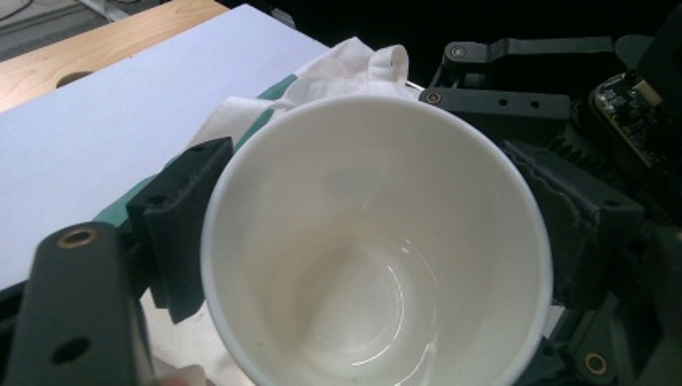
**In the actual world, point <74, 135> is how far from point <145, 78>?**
101 mm.

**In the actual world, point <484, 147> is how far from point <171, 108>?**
352 mm.

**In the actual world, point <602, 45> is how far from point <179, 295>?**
152 mm.

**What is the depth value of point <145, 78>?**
380 mm.

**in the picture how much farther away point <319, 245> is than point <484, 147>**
34 mm.

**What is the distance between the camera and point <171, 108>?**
359 mm.

